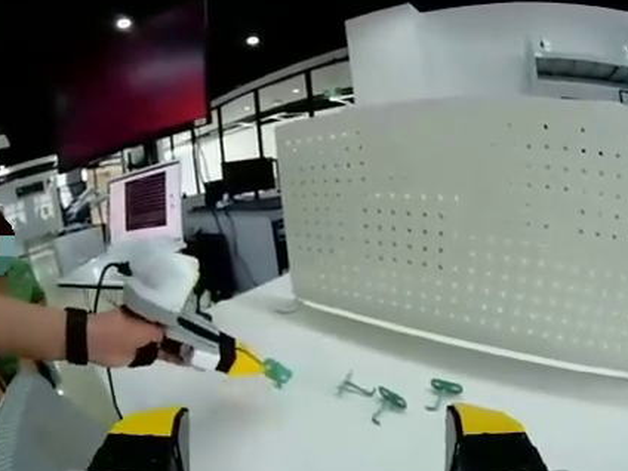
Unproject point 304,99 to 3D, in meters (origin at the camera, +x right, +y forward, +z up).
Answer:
(-0.136, 4.063, 1.886)

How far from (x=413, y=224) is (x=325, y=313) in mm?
265

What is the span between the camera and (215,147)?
5.415 metres

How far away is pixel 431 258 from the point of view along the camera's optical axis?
44.7cm

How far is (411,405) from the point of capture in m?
0.332

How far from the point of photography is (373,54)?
2566mm

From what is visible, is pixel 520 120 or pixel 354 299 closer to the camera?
pixel 520 120

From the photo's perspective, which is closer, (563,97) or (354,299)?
(354,299)

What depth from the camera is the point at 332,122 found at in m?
0.505

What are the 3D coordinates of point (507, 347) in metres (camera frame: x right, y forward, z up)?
(0.294, 0.387, -0.163)

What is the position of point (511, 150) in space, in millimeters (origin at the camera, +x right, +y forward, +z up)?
(252, 335, 115)

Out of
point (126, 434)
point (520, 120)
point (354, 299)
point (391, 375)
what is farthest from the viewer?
point (354, 299)

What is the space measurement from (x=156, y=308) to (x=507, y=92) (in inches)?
112.39

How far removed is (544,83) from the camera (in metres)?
1.825

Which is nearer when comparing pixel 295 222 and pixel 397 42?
pixel 295 222

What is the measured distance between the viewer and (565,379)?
0.298 meters

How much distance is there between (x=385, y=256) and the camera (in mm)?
501

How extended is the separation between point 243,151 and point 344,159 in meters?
4.862

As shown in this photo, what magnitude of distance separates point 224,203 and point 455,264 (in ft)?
8.872

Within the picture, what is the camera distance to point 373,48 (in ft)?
8.355

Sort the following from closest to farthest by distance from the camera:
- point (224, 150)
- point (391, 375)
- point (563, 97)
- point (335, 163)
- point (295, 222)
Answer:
point (391, 375) → point (335, 163) → point (295, 222) → point (563, 97) → point (224, 150)

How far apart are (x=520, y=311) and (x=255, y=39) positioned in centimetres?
362.1

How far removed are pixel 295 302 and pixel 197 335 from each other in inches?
14.41
